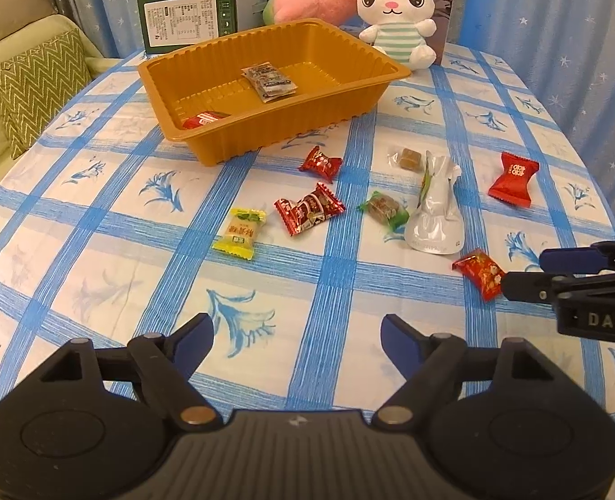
Input: For this photo, is pixel x=544, y=282 or the orange tray located at x=396, y=71 closer to the camera?
Output: pixel x=544, y=282
Input: How far off is the green box located at x=188, y=20 from whoever took this picture? Report lengths in cm. A rough figure will do.
Output: 47 centimeters
Input: Estimate how far from the lens the white plush rabbit located at x=396, y=12 is. Report lengths in cm. A rough figure will do.
Output: 40 centimeters
Input: I need the depth offset of the grey packet located at x=270, y=81 relative to the red-brown candy located at x=307, y=211, please. Report lengths in cm. A rough figure will do.
Output: 11 centimeters
Input: Pixel x=487, y=321 or the white pouch located at x=436, y=209: which one is nearer the camera?
Output: pixel x=487, y=321
